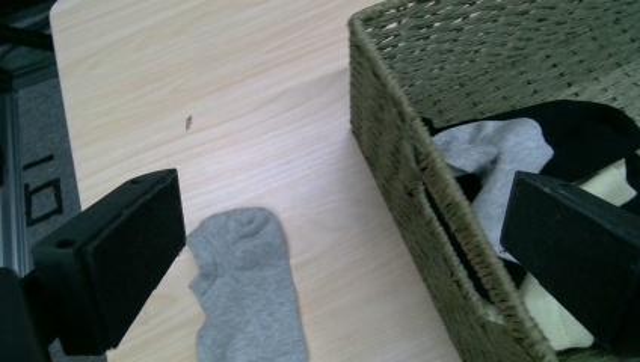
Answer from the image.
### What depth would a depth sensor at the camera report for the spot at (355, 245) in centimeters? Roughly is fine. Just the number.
25

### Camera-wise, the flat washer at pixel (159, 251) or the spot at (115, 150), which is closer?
No flat washer in this image

